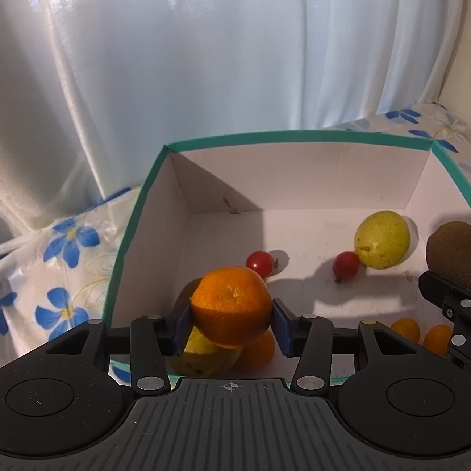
which of the mandarin near (x=232, y=300) and the yellow-green fruit near (x=383, y=236) does the camera see from farther away
A. the yellow-green fruit B. the mandarin
Answer: A
Estimate how far from the lens the small red fruit near (x=345, y=267) is.
A. 91.6 cm B. 178.1 cm C. 24.3 cm D. 47.1 cm
Answer: C
how wide would u say the mandarin near (x=232, y=300) is
A. 7.3 cm B. 13.7 cm C. 3.9 cm D. 2.1 cm
Answer: C
